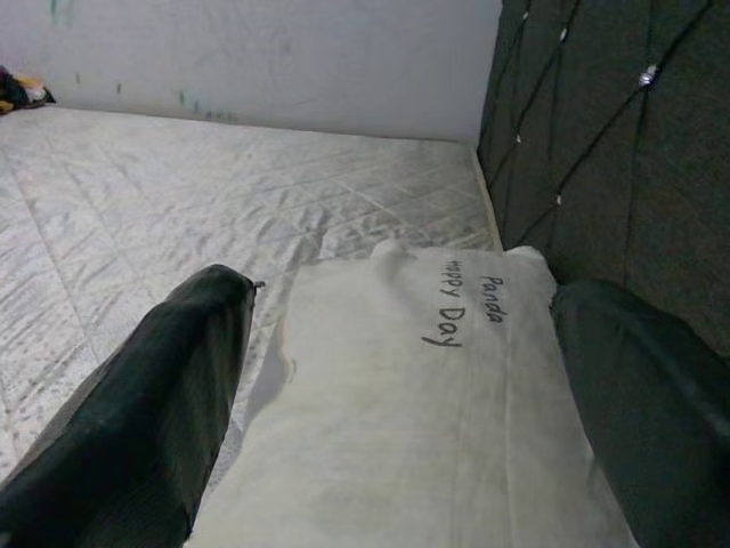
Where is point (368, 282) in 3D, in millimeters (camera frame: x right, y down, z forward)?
(4, 15, 497)

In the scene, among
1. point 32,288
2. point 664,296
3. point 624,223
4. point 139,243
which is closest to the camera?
point 664,296

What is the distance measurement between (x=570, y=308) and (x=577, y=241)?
457mm

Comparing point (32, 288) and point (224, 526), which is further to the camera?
point (32, 288)

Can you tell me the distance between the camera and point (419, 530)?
0.861ft

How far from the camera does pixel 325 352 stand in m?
0.412

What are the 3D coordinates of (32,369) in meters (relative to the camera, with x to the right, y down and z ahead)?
(-0.396, 0.120, 0.552)

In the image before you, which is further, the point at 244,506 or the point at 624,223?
the point at 624,223

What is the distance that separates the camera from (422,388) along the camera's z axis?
34.3 centimetres

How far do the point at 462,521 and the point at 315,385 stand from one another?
156 mm

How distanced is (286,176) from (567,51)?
0.623 meters

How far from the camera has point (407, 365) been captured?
365 mm

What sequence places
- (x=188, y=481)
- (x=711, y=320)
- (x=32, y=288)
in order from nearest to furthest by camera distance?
1. (x=188, y=481)
2. (x=711, y=320)
3. (x=32, y=288)

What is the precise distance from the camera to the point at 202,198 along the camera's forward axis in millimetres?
924

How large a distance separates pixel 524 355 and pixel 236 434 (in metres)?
0.318

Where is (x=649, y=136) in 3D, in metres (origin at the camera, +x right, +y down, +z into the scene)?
(0.234, -0.109, 0.380)

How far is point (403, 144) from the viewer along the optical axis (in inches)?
47.76

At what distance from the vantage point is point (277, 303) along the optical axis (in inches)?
26.72

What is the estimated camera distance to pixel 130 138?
115.7 centimetres

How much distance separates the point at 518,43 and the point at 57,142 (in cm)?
105.9

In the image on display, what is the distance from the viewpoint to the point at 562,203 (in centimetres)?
55.9

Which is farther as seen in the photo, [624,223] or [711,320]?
[624,223]

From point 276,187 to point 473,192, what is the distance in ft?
1.392
